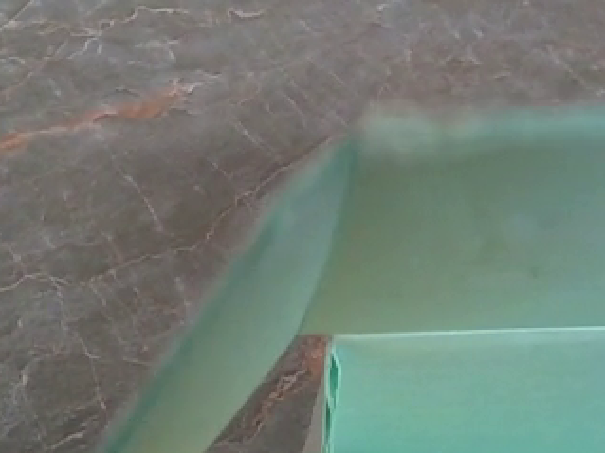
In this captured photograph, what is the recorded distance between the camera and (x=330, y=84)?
28.0 centimetres

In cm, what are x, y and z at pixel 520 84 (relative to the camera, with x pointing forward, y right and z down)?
(31.6, 9.2, -6.0)

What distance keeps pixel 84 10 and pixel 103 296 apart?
11.4 cm

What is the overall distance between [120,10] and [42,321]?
0.126 m

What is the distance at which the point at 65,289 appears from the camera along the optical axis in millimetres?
201

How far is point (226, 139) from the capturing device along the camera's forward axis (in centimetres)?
24.9

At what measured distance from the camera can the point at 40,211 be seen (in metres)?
0.212

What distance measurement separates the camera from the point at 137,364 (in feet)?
0.638

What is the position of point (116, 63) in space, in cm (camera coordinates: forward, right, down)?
(25.4, -6.2, -5.4)

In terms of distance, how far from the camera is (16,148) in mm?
223

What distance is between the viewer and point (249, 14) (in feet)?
0.948

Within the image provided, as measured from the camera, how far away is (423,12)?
32.4cm

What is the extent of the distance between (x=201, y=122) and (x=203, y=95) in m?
0.012

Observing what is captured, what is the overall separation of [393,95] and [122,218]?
4.73 inches

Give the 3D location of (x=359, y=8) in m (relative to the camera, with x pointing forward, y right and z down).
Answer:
(0.312, 0.024, -0.089)

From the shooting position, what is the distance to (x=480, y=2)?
0.342 m

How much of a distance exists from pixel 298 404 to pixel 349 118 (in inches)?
4.50
